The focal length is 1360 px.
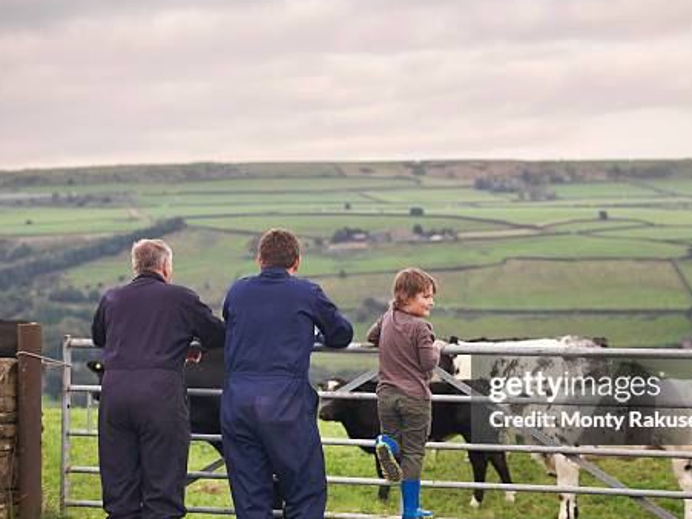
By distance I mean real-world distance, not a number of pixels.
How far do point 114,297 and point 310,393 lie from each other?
139cm

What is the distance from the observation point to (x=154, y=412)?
8.39 meters

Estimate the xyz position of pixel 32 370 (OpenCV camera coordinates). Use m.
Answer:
(-2.13, 0.76, 9.31)

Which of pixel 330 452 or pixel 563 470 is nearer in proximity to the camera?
pixel 563 470

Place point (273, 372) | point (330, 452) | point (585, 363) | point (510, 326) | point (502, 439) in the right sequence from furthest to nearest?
point (510, 326) > point (330, 452) > point (502, 439) > point (585, 363) > point (273, 372)

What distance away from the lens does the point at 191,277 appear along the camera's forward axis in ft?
247

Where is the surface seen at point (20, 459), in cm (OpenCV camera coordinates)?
(-220, 136, 927)

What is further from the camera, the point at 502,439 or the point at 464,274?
the point at 464,274

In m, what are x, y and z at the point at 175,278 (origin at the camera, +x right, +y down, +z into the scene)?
(-9.73, 1.10, 78.07)

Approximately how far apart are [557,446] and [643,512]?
19.7ft

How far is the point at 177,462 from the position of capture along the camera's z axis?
8500mm

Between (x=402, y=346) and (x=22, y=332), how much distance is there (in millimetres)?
2715

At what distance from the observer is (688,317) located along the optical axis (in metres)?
64.1

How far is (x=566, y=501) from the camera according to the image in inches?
523

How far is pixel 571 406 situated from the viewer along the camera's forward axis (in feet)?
30.7

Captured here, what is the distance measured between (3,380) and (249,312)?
1.96 metres

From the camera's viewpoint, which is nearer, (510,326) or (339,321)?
(339,321)

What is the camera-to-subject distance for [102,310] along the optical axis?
872cm

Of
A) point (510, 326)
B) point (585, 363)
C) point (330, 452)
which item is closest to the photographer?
point (585, 363)

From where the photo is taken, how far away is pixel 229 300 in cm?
849

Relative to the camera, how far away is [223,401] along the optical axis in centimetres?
845

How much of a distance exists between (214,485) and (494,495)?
316 cm

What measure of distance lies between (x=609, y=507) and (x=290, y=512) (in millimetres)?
6864
